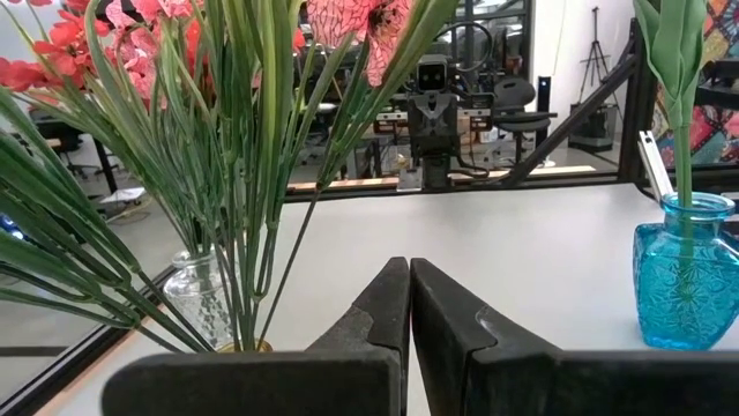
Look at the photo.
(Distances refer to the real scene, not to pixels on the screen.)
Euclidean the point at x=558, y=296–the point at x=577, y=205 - 11.9 inches.
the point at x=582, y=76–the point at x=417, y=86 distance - 196.4 inches.
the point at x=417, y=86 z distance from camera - 22.6 inches.
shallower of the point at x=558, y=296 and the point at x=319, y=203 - The point at x=558, y=296.
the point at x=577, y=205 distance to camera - 25.3 inches.
